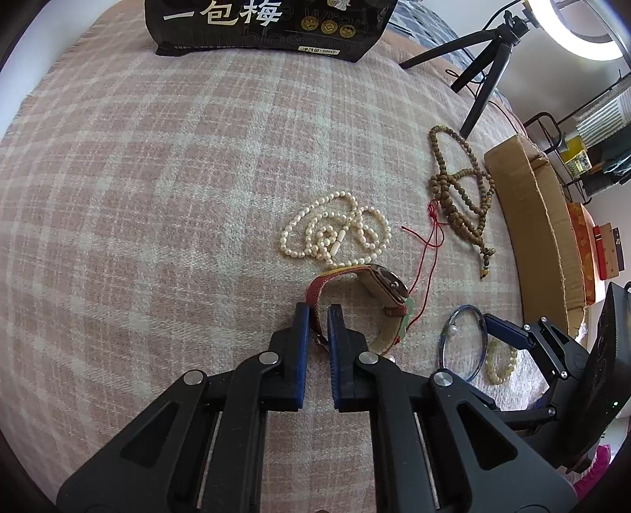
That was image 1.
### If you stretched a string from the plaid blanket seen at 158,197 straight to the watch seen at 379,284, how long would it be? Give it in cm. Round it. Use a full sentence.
The distance from the plaid blanket seen at 158,197 to the watch seen at 379,284 is 14 centimetres.

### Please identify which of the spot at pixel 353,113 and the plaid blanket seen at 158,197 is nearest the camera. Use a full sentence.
Depth-wise, of the spot at pixel 353,113 and the plaid blanket seen at 158,197, the nearer is the plaid blanket seen at 158,197.

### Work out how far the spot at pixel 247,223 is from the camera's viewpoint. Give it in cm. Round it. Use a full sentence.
The spot at pixel 247,223 is at a depth of 13 centimetres.

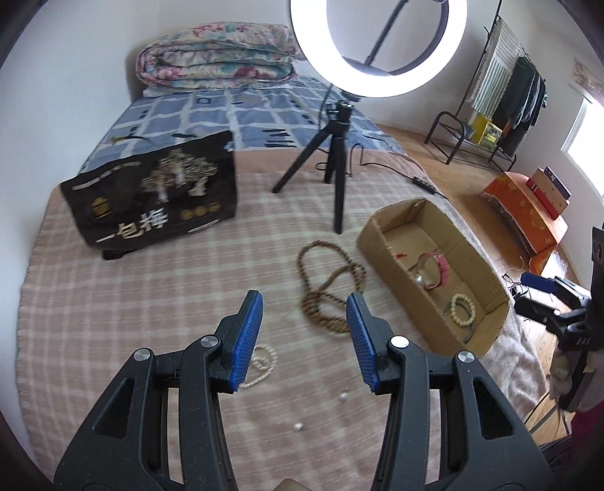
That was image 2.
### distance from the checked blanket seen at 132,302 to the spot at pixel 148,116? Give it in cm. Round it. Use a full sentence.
A string stretched from the checked blanket seen at 132,302 to the spot at pixel 148,116 would measure 70 centimetres.

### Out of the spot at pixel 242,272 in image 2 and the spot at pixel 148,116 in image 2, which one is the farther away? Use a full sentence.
As for the spot at pixel 242,272 in image 2 and the spot at pixel 148,116 in image 2, the farther away is the spot at pixel 148,116 in image 2.

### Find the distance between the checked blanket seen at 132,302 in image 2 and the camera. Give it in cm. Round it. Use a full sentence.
The checked blanket seen at 132,302 in image 2 sits 23 centimetres from the camera.

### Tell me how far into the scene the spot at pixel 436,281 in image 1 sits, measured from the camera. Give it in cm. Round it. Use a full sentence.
Looking through the camera, the spot at pixel 436,281 in image 1 is about 17 centimetres away.

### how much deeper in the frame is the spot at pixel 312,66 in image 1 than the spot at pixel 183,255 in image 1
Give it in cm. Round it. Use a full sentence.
The distance from the camera to the spot at pixel 312,66 in image 1 exceeds that to the spot at pixel 183,255 in image 1 by 7 centimetres.

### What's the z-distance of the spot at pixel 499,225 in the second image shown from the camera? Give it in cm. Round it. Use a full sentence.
The spot at pixel 499,225 in the second image shown is at a depth of 119 centimetres.

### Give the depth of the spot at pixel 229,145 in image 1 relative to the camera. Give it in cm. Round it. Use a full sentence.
From the lens, the spot at pixel 229,145 in image 1 is about 14 centimetres away.

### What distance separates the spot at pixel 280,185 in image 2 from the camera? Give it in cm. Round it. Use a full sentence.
The distance between the lens and the spot at pixel 280,185 in image 2 is 40 centimetres.

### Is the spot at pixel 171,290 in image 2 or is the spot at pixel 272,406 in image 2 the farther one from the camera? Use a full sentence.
Comparing the spot at pixel 171,290 in image 2 with the spot at pixel 272,406 in image 2, the object at greater depth is the spot at pixel 171,290 in image 2.

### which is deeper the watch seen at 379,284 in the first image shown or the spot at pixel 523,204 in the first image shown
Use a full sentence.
Comparing the spot at pixel 523,204 in the first image shown and the watch seen at 379,284 in the first image shown, the more distant object is the spot at pixel 523,204 in the first image shown.

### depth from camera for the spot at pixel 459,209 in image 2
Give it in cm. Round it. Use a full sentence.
In camera coordinates, the spot at pixel 459,209 in image 2 has a depth of 116 centimetres.

